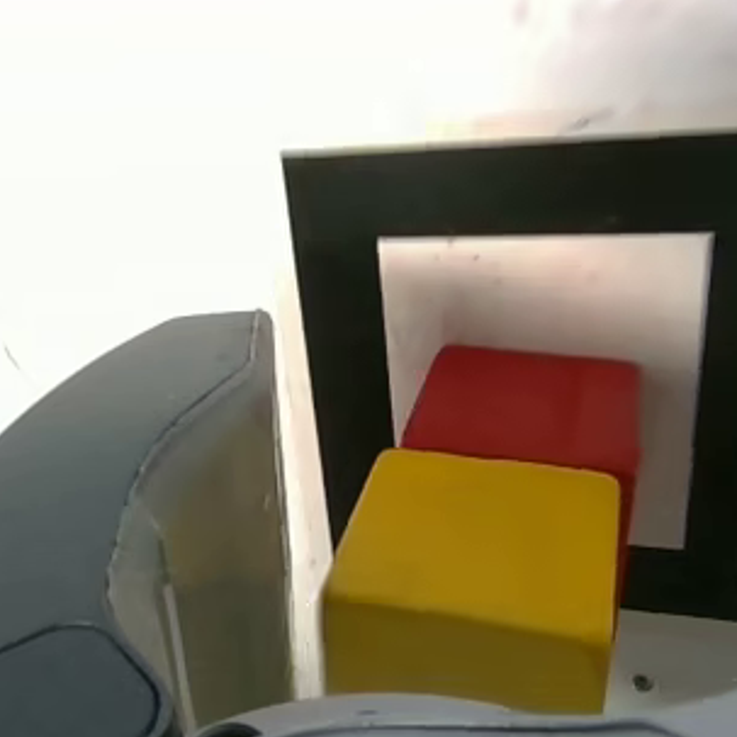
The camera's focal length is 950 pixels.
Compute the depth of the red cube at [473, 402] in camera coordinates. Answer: 17.6cm.
